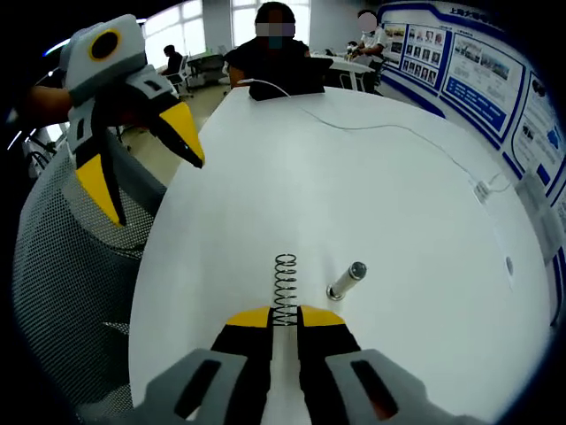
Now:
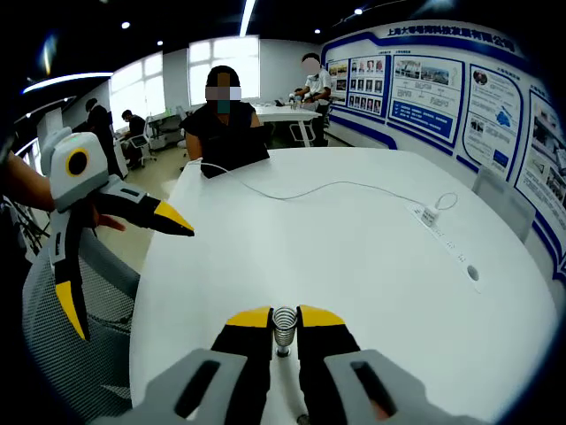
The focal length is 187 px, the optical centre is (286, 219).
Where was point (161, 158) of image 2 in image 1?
[199, 96]
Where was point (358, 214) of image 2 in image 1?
[417, 163]
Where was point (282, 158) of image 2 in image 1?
[338, 95]
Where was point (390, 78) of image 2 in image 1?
[449, 54]
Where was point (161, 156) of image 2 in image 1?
[199, 93]
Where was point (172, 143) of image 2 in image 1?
[211, 81]
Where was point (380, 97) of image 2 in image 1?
[436, 69]
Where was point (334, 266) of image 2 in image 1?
[394, 205]
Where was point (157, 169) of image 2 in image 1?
[194, 105]
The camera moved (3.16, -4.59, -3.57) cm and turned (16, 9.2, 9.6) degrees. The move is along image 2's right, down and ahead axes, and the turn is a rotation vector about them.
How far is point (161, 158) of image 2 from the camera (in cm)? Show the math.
In image 1: (199, 96)
Lens distortion: too large to triangulate
Estimated depth ≈ 308.1 cm
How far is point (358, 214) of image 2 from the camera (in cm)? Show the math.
In image 1: (417, 163)
Lens distortion: too large to triangulate
Estimated depth ≈ 36.4 cm
